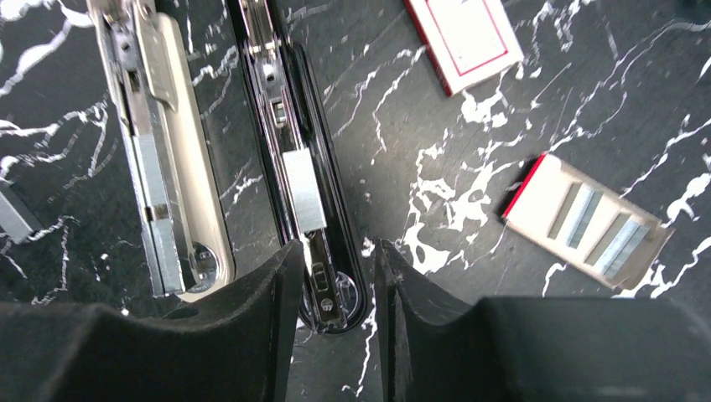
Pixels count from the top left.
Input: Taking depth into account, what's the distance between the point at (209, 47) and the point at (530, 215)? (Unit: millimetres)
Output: The distance is about 191 millimetres.
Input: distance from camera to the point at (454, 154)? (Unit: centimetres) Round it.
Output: Roughly 19 centimetres.
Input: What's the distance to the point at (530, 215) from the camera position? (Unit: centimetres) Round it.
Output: About 19 centimetres.
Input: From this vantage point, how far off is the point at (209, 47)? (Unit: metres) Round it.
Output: Approximately 0.19 metres.
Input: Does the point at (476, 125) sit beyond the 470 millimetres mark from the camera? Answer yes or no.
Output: no
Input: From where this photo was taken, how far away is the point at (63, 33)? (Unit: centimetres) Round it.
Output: Looks like 20 centimetres.
